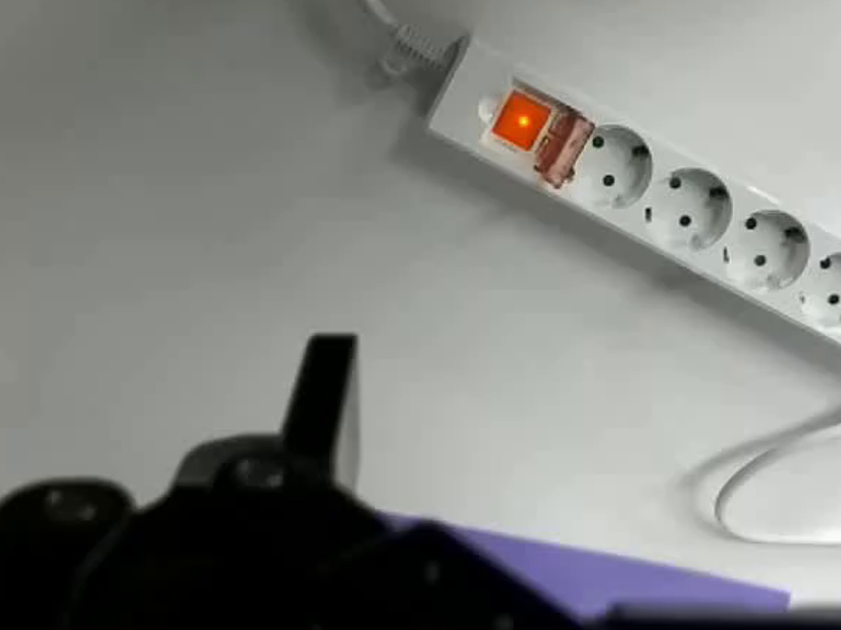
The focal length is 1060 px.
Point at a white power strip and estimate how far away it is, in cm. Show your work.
Position in the image: (524, 123)
Endpoints: (691, 268), (737, 180)
Apparent size = √((737 - 691)² + (268 - 180)²) = 99 px
True size ≈ 4.6 cm
Distance from the camera = focal length × true size / apparent size = 1060 × 4.6 / 99 = 49.3 cm
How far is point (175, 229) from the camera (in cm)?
52.5
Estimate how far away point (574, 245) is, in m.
0.53
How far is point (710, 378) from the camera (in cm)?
54.8
